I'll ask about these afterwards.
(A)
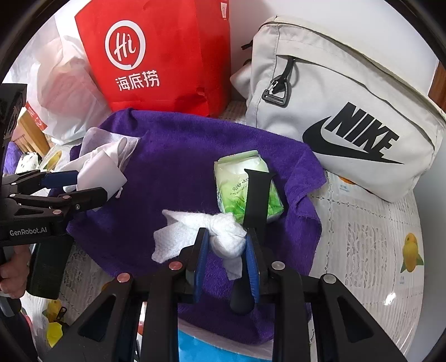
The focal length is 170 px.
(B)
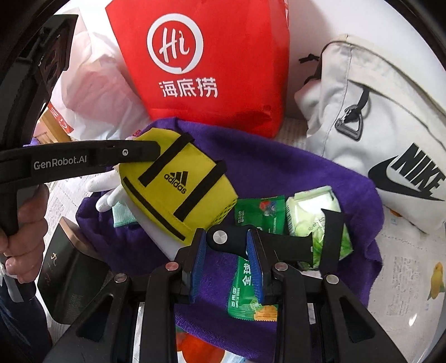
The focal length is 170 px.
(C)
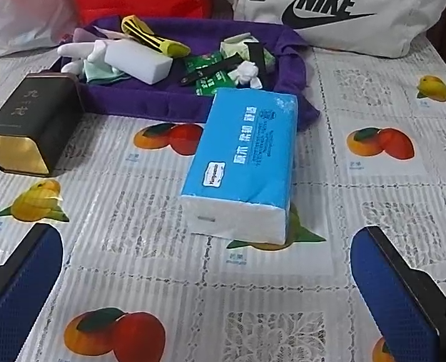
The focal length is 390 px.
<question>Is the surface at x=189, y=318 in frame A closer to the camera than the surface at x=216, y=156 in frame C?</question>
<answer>Yes.</answer>
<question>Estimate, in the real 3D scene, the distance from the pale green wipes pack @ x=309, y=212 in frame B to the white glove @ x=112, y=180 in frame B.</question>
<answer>About 22.1 cm.</answer>
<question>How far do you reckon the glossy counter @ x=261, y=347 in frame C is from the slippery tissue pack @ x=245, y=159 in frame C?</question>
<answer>About 15.8 cm.</answer>
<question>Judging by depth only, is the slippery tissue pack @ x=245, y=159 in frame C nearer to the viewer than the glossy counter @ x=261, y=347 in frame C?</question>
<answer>No.</answer>
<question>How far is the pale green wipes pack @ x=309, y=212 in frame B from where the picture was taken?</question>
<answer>About 14.8 cm.</answer>
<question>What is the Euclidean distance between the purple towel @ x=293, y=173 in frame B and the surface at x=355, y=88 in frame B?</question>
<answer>About 13.2 cm.</answer>
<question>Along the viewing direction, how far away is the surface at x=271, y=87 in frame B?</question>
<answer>About 15.7 cm.</answer>
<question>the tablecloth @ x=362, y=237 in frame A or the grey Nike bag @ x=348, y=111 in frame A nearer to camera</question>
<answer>The grey Nike bag.</answer>
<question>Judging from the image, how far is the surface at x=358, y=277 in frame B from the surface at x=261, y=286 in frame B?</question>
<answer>About 11.4 cm.</answer>
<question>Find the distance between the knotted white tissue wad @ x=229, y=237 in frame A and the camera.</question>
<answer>About 11.3 cm.</answer>
